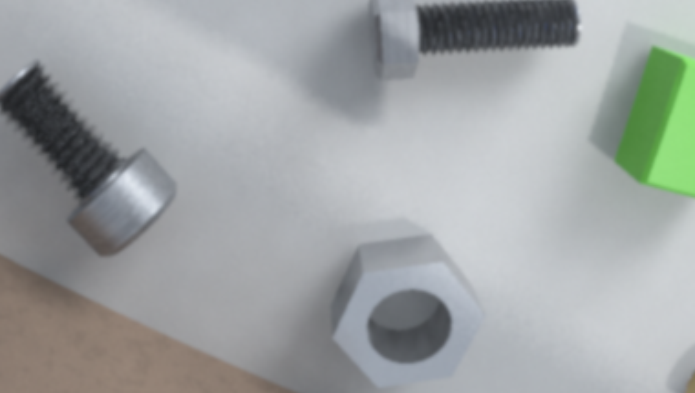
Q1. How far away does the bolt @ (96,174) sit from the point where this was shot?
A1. about 0.168 m

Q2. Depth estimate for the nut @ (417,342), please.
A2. about 0.198 m

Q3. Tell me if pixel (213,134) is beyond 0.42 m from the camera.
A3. no

